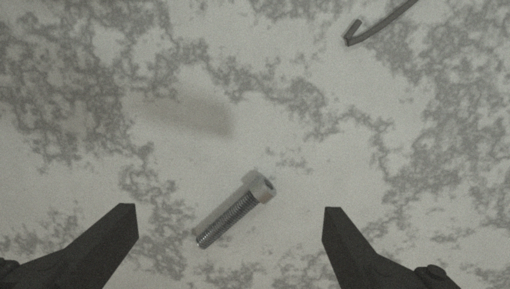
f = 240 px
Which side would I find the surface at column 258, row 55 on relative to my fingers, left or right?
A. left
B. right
B. right
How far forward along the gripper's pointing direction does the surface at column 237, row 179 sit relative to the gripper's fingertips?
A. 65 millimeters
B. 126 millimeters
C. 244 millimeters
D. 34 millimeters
B. 126 millimeters
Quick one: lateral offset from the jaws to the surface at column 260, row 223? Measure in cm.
1.7 centimeters right
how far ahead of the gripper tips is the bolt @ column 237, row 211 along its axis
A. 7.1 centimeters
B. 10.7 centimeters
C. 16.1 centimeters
B. 10.7 centimeters
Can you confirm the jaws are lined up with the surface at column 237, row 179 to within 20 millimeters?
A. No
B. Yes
A. No
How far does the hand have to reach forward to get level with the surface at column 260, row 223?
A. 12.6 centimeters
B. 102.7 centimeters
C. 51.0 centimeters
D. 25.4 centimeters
A. 12.6 centimeters
